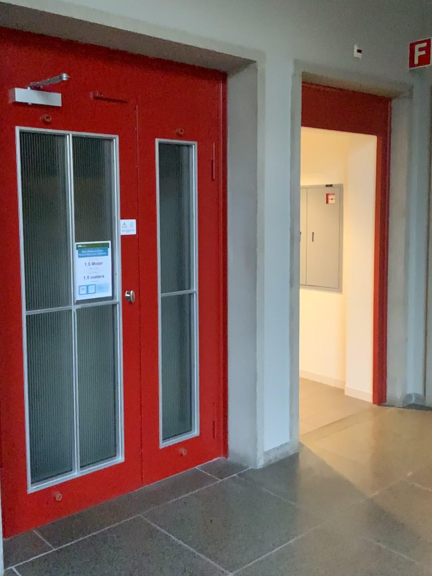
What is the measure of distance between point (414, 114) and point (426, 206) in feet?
2.27

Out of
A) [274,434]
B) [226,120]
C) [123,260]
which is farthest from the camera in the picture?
[274,434]

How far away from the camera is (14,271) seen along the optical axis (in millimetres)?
2849

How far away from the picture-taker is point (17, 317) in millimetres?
2873

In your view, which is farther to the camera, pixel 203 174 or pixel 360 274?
pixel 360 274

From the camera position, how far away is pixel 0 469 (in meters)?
2.88

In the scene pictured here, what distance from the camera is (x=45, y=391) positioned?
3108 millimetres

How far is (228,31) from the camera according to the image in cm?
327

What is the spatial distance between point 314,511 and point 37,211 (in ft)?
6.71

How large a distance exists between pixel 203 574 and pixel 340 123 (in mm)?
2978

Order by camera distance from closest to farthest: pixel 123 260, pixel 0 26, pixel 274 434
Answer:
1. pixel 0 26
2. pixel 123 260
3. pixel 274 434

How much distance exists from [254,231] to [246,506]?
1523 mm

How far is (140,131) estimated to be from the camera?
128 inches

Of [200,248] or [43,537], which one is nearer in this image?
[43,537]

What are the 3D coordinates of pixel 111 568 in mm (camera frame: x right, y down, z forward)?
(-450, 1212, 2711)

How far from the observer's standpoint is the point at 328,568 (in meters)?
2.69

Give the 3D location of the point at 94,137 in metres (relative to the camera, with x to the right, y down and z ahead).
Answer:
(-0.62, -0.77, 3.07)

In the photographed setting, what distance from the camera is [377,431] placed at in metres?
4.23

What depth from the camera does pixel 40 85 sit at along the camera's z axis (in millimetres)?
2842

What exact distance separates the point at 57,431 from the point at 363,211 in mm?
2877

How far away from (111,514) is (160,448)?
1.71ft

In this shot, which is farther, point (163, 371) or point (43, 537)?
point (163, 371)

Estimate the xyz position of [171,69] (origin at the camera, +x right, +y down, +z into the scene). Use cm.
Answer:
(-25, -123, 335)
